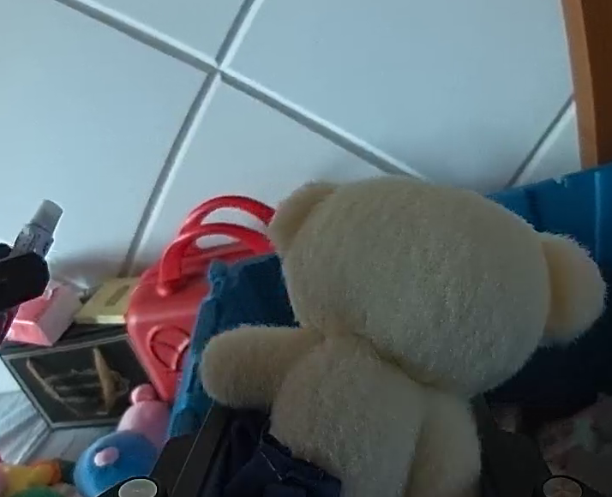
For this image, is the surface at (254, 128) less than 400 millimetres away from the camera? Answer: no
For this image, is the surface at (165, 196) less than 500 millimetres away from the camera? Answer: no
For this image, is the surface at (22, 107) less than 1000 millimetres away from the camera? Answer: yes
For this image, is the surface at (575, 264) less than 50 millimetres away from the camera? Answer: no
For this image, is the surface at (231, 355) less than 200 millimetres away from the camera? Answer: yes
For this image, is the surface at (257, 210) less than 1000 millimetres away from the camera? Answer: yes
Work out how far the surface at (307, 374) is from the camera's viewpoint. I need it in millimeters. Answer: Its depth is about 88 millimetres.
